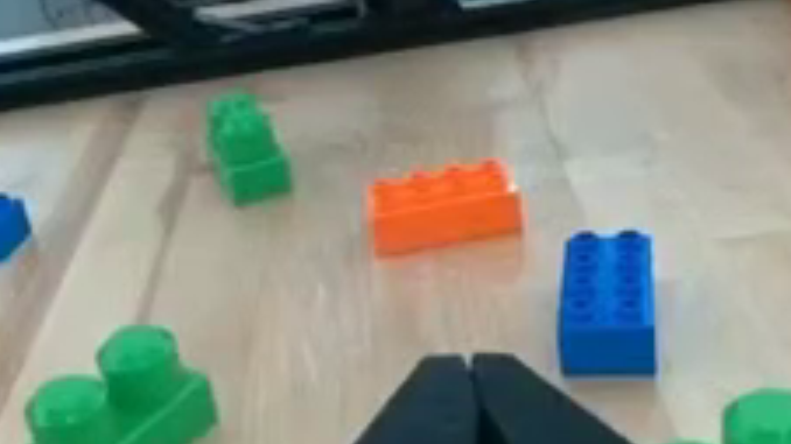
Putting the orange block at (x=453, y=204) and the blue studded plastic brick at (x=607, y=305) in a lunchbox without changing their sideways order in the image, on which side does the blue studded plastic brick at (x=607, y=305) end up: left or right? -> right
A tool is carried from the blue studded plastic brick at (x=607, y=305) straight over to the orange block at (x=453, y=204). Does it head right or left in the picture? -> left
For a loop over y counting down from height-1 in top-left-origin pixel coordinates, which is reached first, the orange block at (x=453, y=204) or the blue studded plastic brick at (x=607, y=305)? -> the blue studded plastic brick
